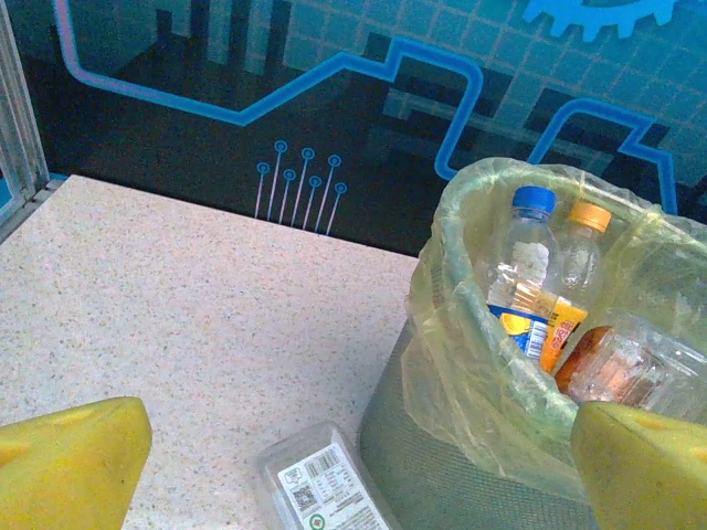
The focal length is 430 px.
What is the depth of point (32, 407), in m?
0.383
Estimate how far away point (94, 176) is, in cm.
61.5
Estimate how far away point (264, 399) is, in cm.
44.8
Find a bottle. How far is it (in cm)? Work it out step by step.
Pixel: (519, 265)
Edge pixels: (479, 259), (558, 279)
Apparent size = √((558 − 479)² + (279 − 259)²) = 81 px
Actual size ≈ 5.8 cm
Distance from the camera = focal length × actual size / apparent size = 430 × 5.8 / 81 = 30.8 cm
